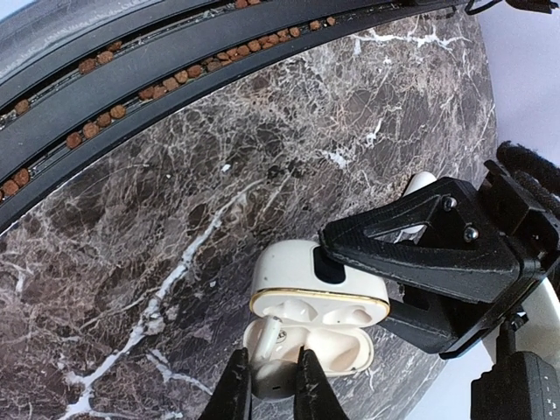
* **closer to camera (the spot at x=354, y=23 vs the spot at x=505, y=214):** The spot at x=505, y=214.
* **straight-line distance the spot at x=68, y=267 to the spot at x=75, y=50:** 10.8 cm.
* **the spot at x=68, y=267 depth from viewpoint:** 12.8 cm.
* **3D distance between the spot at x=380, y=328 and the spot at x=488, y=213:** 23.8 cm.
